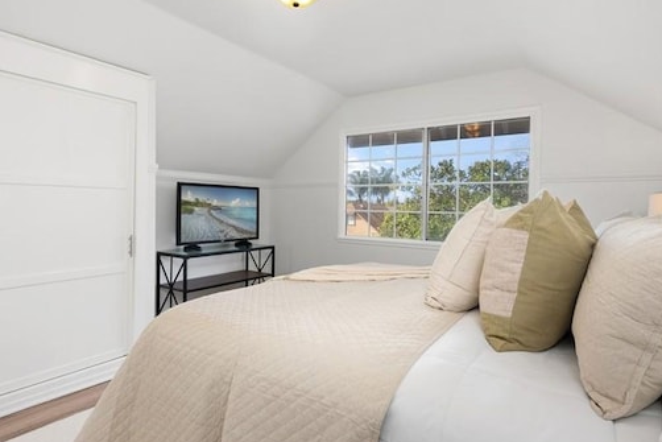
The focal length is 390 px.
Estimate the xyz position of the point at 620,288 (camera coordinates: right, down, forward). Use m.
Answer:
(0.62, 0.14, 0.87)

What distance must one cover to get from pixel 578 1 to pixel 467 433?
1.72m

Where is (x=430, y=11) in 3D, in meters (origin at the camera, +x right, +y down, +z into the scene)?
(0.62, -1.32, 2.45)

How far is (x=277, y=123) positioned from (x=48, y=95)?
2194 millimetres

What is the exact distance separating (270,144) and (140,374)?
3.36m

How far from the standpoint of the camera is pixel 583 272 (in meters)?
1.11

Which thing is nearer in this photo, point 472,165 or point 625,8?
point 625,8

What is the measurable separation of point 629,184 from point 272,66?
302cm

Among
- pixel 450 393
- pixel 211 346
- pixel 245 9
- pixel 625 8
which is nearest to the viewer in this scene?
pixel 450 393

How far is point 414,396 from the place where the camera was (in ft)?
3.05

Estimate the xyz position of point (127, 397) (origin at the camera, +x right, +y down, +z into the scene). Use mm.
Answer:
(-728, 629, 1368)

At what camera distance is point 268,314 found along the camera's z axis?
4.74 feet

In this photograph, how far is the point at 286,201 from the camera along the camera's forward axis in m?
4.89

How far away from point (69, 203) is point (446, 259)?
2.35 m

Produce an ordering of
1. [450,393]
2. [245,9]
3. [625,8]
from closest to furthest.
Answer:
[450,393] < [625,8] < [245,9]

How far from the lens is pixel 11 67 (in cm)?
212

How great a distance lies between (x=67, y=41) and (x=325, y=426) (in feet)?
8.75

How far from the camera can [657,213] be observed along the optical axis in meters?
2.34

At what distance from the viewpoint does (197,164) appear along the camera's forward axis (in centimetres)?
400

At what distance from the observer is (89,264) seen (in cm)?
258

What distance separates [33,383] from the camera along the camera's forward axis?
2.30 m

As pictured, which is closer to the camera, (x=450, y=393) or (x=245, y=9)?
(x=450, y=393)

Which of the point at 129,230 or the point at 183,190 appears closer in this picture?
the point at 129,230
